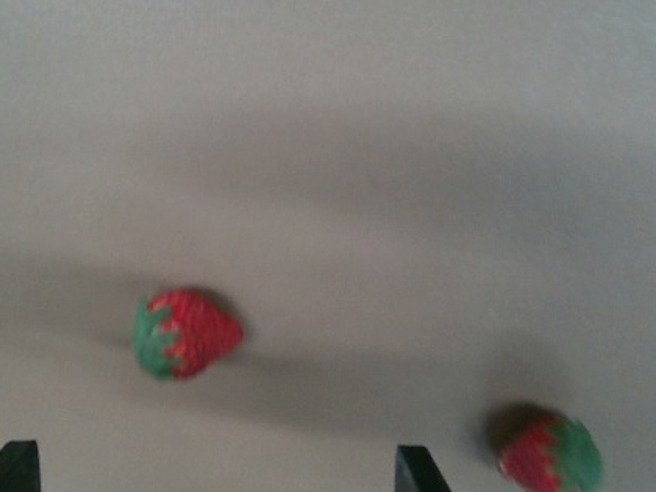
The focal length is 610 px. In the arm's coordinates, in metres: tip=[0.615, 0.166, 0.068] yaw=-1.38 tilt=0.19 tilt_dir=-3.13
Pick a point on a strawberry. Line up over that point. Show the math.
Strawberry: pixel (185, 333)
Spot straight below the gripper: (237, 351)
Gap right in the image ≈ -0.016 m
Gap up in the image ≈ 0.015 m
Image right, in the arm's axes = (cos(yaw), sin(yaw)) = (cos(-1.38), sin(-1.38)) = (0.190, -0.982)
Image up, in the arm's axes = (-sin(yaw), cos(yaw)) = (0.982, 0.190)
Move = gap right × image right + gap up × image up = -0.016 × (0.190, -0.982) + 0.015 × (0.982, 0.190) = (0.012, 0.019) m
Target = tip + move = (0.615, 0.166) + (0.012, 0.019) = (0.627, 0.185) m
Distance to move = √(0.012² + 0.019²) = 0.022 m
Lined up before moving (within 0.02 m)? 0.022 ≥ 0.02, so no
